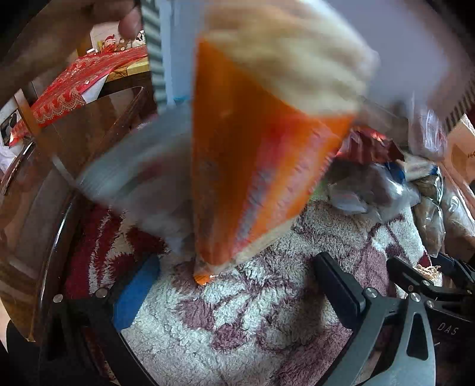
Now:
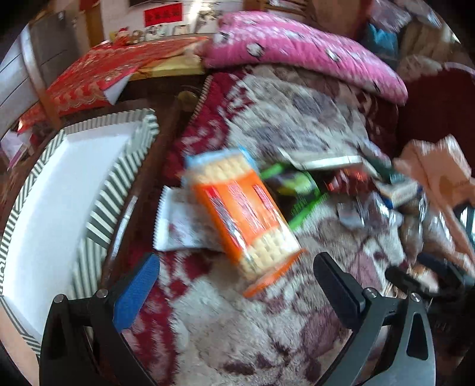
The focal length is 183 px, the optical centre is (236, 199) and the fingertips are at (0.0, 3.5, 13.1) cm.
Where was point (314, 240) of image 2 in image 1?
[296, 235]
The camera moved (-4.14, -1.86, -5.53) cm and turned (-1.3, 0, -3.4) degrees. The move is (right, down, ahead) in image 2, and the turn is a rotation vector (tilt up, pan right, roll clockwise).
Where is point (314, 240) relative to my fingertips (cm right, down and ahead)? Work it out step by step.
Same point in image 1: (296, 235)
Lens distortion: too large to triangulate
Estimated depth ≈ 17.1 cm
Right of the camera ≈ 7.9 cm
Down from the camera ≈ 4.1 cm
From the fingertips = (right, down, depth) - fingertips = (7.9, 4.1, 17.1) - (0.0, 3.5, 13.1) = (7.9, 0.6, 4.0) cm
Between the fingers? no
